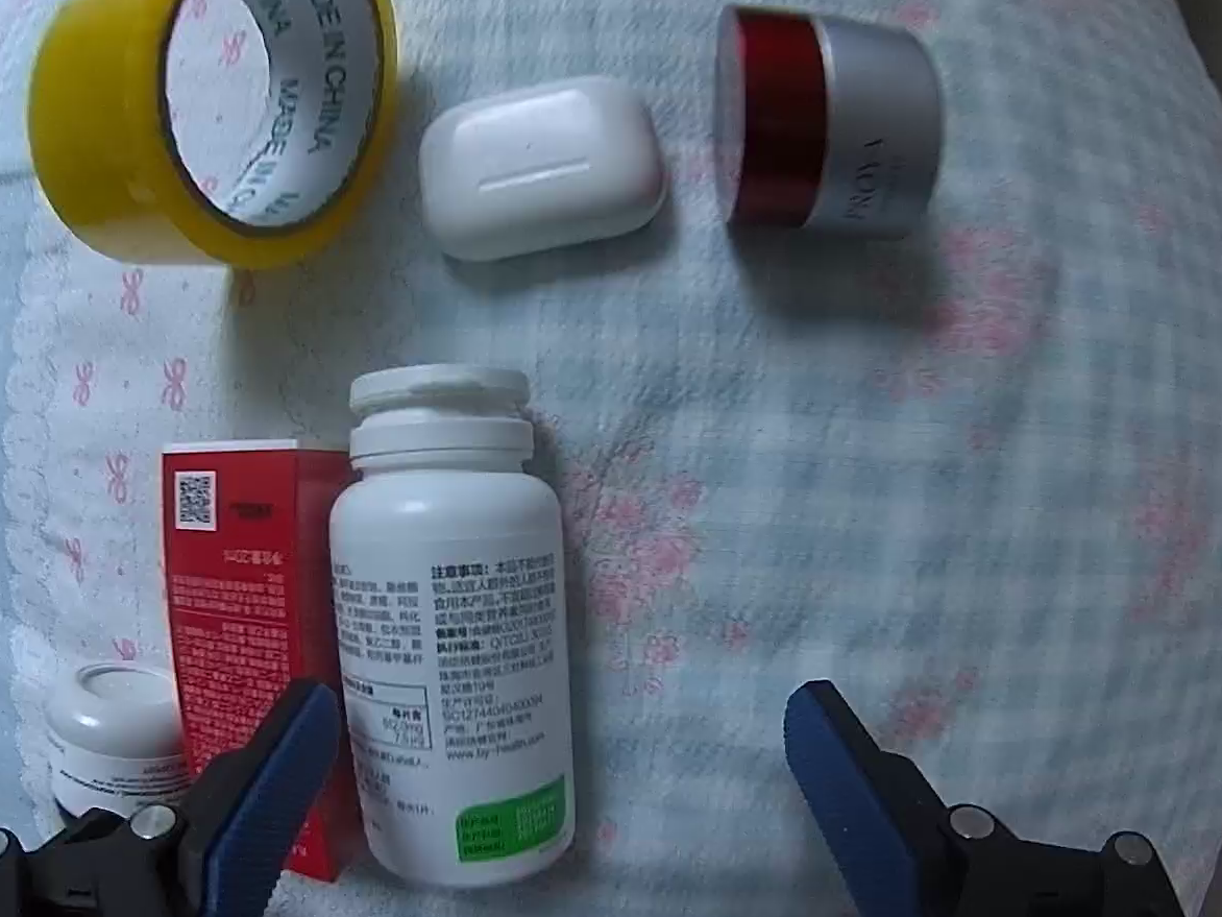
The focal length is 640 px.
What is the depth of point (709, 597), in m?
0.142
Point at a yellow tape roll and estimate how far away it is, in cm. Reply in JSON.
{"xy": [213, 88], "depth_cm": 15.5}
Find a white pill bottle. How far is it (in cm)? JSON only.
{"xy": [453, 630], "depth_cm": 11.2}
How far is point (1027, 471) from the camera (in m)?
0.126
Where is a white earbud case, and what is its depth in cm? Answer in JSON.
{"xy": [541, 166], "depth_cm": 12.7}
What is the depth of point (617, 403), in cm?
14.3
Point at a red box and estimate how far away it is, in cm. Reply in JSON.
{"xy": [239, 609], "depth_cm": 12.4}
